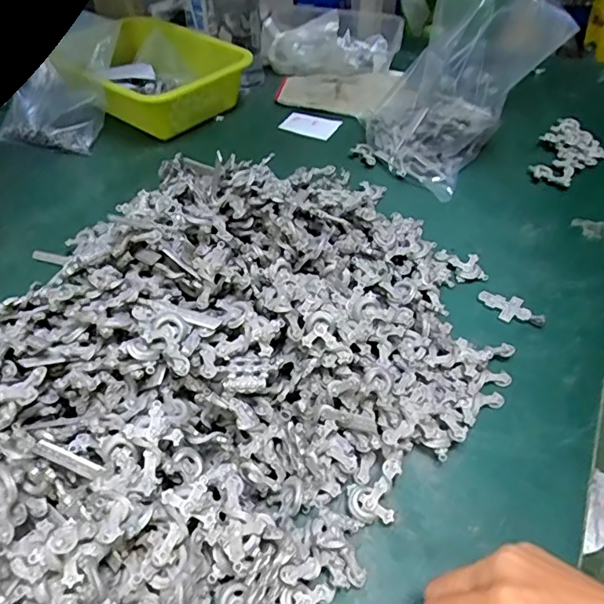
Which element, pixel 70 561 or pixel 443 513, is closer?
pixel 70 561

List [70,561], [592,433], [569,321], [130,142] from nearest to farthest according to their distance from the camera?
1. [70,561]
2. [592,433]
3. [569,321]
4. [130,142]

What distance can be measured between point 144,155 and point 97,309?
36.6 centimetres

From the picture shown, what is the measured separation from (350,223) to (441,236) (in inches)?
3.74

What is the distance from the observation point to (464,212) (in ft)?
1.93

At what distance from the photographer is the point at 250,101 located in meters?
0.80

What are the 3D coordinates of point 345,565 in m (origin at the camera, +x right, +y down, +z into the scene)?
(0.026, 0.157, 0.310)

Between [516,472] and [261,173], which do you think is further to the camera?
[261,173]

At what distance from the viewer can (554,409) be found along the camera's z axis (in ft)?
1.27

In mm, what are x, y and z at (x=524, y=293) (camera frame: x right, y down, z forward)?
(201, -8, 471)

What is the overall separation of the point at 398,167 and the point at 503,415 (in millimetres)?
351

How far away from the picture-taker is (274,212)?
18.01 inches

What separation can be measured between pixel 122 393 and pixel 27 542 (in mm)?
101

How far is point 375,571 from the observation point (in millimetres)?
315

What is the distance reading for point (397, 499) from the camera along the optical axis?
0.35 metres

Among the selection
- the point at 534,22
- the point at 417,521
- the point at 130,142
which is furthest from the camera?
the point at 130,142

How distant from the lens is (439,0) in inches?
75.21

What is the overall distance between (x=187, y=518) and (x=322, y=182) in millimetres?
353

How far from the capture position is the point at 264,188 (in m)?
0.46

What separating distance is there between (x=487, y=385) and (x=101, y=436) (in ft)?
0.92

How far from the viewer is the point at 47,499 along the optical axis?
1.004ft

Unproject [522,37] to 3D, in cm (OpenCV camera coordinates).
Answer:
(28.0, -33.6, 65.9)

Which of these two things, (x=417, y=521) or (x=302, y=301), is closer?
(x=417, y=521)
